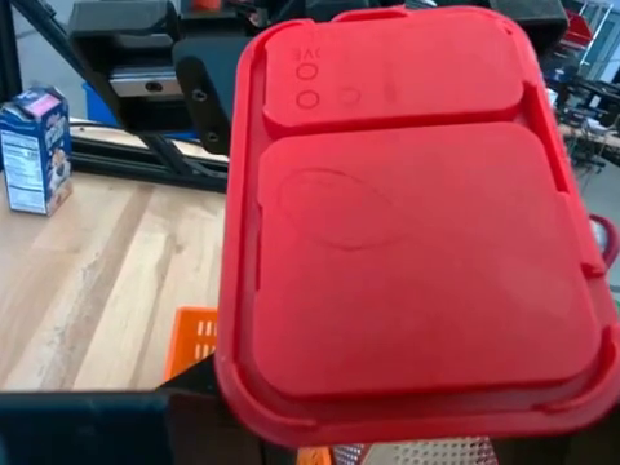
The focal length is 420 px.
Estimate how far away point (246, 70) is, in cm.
7.2
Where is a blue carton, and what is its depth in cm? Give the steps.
Location: (35, 147)
Endpoints: (30, 88), (40, 213)
Size in pixels = √((40 - 30)² + (213 - 88)²) = 125 px
True size ≈ 13.7 cm
Depth = focal length × true size / size in pixels = 420 × 13.7 / 125 = 46.0 cm
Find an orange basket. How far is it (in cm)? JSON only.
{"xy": [195, 342], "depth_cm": 36.6}
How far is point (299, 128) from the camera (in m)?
0.063
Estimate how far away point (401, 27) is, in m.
0.069
